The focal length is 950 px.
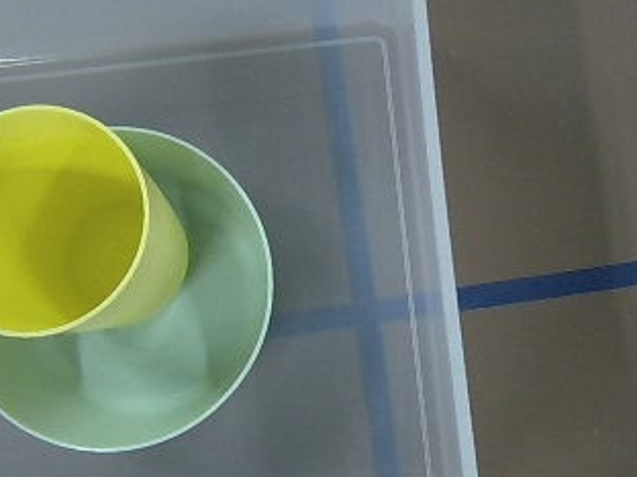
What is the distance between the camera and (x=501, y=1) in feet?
1.311

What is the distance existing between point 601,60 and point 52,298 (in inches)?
9.56

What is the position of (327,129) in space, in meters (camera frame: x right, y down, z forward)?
(0.004, -0.046, 0.402)

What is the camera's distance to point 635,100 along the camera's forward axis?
38.7 cm

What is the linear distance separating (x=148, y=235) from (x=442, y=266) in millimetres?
99

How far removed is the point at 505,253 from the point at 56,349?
0.187 m

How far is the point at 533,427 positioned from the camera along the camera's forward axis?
1.227 feet

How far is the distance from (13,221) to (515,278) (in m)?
0.196

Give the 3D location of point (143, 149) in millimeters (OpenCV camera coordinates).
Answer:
(-66, -34, 375)

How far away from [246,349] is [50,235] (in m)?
0.091

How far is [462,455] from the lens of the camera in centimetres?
28.2

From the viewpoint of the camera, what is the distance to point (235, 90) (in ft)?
1.344

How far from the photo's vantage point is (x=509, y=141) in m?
0.391

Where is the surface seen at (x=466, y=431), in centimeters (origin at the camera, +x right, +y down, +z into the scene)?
(4.5, 5.8, 28.2)

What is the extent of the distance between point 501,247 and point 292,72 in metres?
0.115

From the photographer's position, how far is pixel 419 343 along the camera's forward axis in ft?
1.260

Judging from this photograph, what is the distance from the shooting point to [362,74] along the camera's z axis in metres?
0.403

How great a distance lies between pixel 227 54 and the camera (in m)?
0.412

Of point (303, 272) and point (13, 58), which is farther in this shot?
point (13, 58)

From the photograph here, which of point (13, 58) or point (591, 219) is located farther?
point (13, 58)
